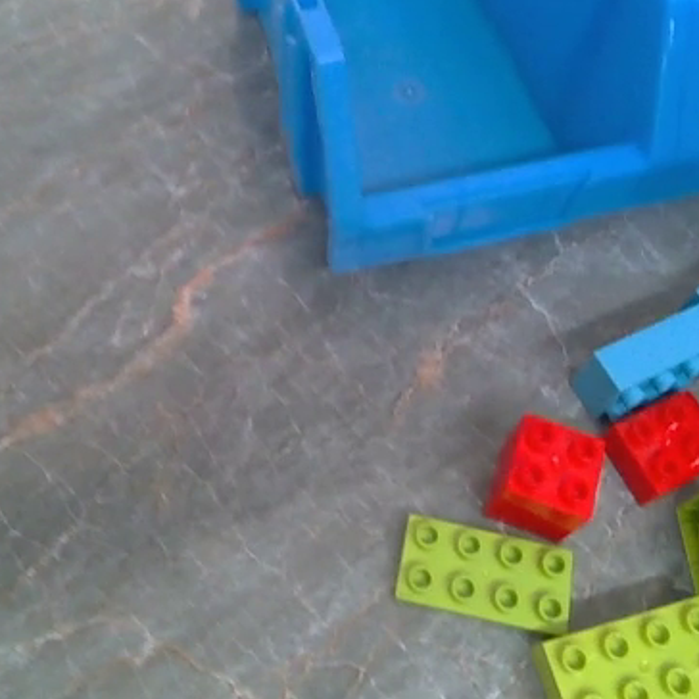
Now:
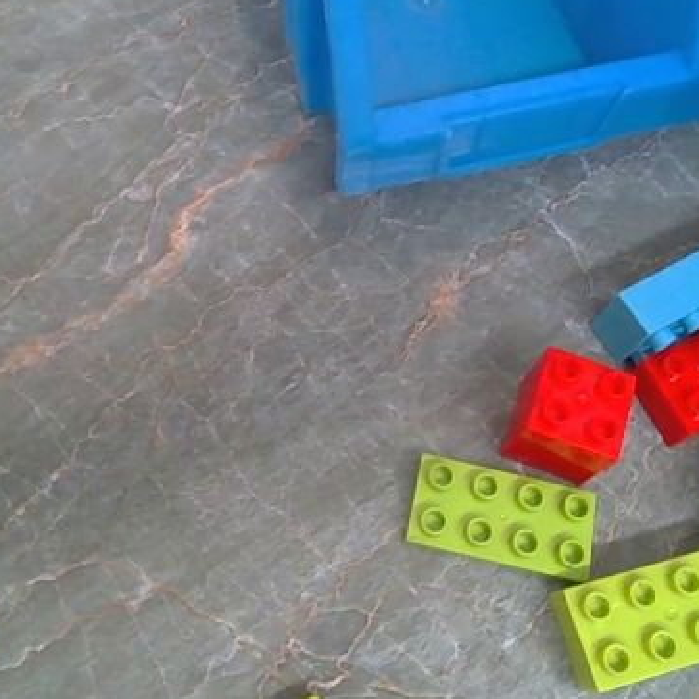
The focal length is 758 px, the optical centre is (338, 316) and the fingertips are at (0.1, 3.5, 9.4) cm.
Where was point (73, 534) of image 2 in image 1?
[80, 594]
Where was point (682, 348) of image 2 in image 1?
[649, 413]
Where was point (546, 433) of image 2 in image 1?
[524, 494]
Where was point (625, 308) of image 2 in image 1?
[598, 365]
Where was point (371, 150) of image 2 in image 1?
[360, 233]
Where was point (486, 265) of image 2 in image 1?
[468, 337]
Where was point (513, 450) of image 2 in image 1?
[495, 510]
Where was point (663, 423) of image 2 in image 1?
[634, 483]
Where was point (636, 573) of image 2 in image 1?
[610, 626]
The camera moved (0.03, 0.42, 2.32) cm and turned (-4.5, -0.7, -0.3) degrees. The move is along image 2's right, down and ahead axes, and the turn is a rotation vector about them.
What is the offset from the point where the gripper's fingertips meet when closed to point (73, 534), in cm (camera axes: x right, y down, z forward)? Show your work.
Match in image 1: (80, 594)
Lens distortion: small
Corrected for the turn = (80, 594) rotated by (4.5, 0.7, 0.3) degrees = (95, 526)
Disparity in x = 95 - 73 = 22 px
Pixels from centre = 95 - 338 = -243 px
Depth = (focal length * move right - pixels from centre * move ahead) / disparity = (758 * 0.03 - (-243) * 2.32) / 22 = (22.74 - (-563.76)) / 22 = 586.5 / 22 = 26.7 cm
Right of the camera = (x - centre x) * depth / focal length = (73 - 338) * 26.7 / 758 = -9.3 cm
Down from the camera = (y - centre y) * depth / focal length = (534 - 316) * 26.7 / 758 = 7.7 cm
Offset = (right, down, depth) - fingertips = (-9.3, 7.7, 26.7) - (0.1, 3.5, 9.4) = (-9.4, 4.2, 17.3) cm
If I closed now, would that point be between the fingertips? no
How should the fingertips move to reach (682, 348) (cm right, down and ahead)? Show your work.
Match in image 1: (649, 413)
Lens distortion: small
Corrected for the turn = (649, 413) rotated by (4.5, 0.7, 0.3) degrees = (657, 355)
Disparity in x = 657 - 682 = -25 px
Pixels from centre = 657 - 338 = 319 px
Depth = (focal length * move right - pixels from centre * move ahead) / disparity = (758 * 0.03 - 319 * 2.32) / (-25) = (22.74 - 740.08) / (-25) = -717.34 / (-25) = 28.7 cm
Right of the camera = (x - centre x) * depth / focal length = (682 - 338) * 28.7 / 758 = 13.0 cm
Down from the camera = (y - centre y) * depth / focal length = (348 - 316) * 28.7 / 758 = 1.2 cm
Offset = (right, down, depth) - fingertips = (13.0, 1.2, 28.7) - (0.1, 3.5, 9.4) = (12.9, -2.3, 19.3) cm
If I closed now, would that point be between the fingertips? no
